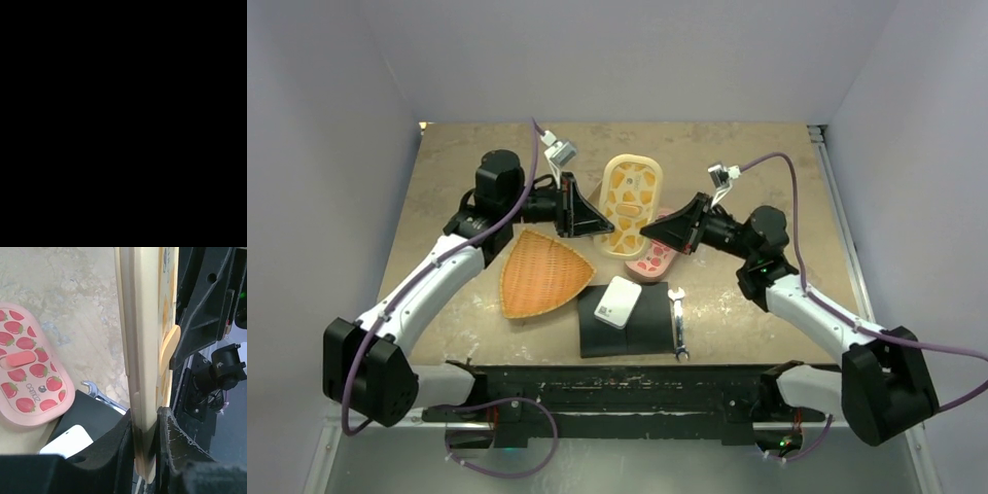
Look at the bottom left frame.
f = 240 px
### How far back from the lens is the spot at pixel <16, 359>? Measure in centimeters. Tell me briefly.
Depth: 35cm.

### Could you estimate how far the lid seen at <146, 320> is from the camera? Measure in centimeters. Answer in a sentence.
The camera is 8cm from the lid seen at <146, 320>.

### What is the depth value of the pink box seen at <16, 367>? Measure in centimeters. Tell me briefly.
Roughly 35cm.

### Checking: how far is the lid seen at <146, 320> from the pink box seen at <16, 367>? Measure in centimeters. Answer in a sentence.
I get 31cm.

